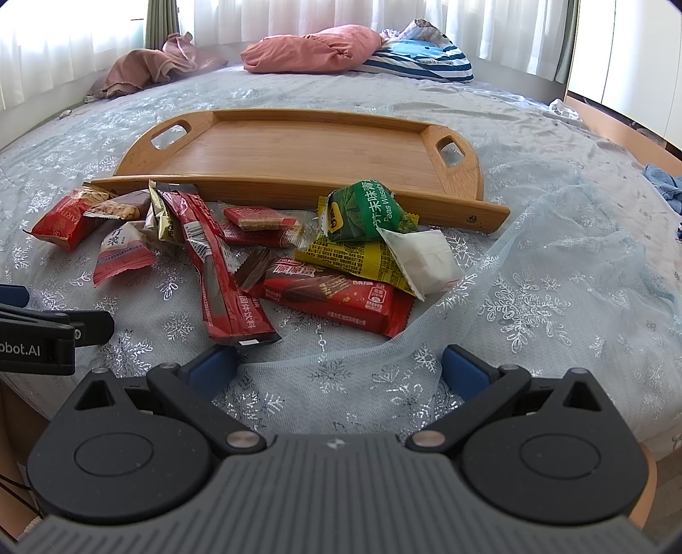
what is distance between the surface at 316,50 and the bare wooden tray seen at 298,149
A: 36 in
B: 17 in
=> A
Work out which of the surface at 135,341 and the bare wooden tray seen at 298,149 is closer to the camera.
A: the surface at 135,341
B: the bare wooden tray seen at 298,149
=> A
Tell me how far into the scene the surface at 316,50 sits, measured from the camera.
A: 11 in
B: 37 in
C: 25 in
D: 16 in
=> B
